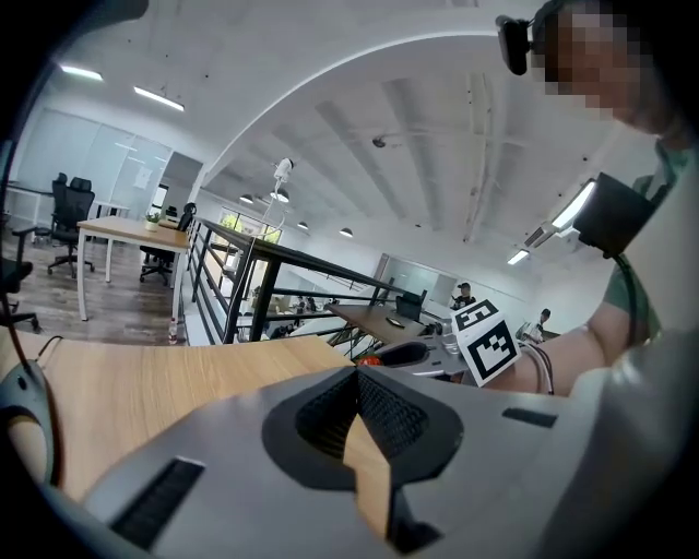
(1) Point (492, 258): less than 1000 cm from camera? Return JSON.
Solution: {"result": true}
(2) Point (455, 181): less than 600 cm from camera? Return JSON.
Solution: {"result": true}
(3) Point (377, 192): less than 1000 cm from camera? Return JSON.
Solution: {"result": true}
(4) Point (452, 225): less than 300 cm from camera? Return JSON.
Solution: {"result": false}
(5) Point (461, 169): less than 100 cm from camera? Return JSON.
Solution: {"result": false}
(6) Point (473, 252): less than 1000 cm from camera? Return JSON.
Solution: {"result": true}
